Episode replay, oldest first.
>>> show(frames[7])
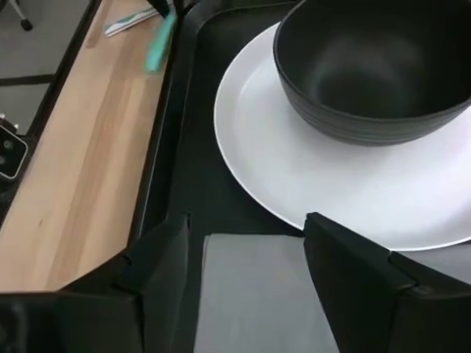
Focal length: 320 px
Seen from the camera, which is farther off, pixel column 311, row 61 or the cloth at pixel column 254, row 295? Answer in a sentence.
When pixel column 311, row 61 and the cloth at pixel column 254, row 295 are compared by camera distance, the farther is pixel column 311, row 61.
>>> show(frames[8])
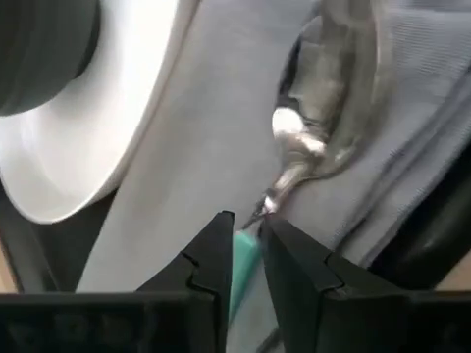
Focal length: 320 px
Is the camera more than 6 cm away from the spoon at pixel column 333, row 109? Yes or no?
Yes.
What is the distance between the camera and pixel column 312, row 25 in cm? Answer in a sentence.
The camera sees pixel column 312, row 25 at a depth of 10.2 cm.
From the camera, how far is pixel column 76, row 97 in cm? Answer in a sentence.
Pixel column 76, row 97 lies at roughly 23.6 cm from the camera.
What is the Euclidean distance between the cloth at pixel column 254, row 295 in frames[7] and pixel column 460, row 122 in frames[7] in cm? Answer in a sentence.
The 3D distance between the cloth at pixel column 254, row 295 in frames[7] and pixel column 460, row 122 in frames[7] comes to 22.3 cm.
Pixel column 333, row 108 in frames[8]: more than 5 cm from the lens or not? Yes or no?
Yes.
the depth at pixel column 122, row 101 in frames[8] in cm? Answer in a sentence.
Pixel column 122, row 101 in frames[8] lies at roughly 19.4 cm from the camera.
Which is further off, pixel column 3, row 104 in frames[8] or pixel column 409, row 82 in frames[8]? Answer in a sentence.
Comparing pixel column 409, row 82 in frames[8] and pixel column 3, row 104 in frames[8], the more distant object is pixel column 3, row 104 in frames[8].
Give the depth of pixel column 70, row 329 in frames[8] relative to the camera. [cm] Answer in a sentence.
Judging by eye, pixel column 70, row 329 in frames[8] is 3.3 cm from the camera.
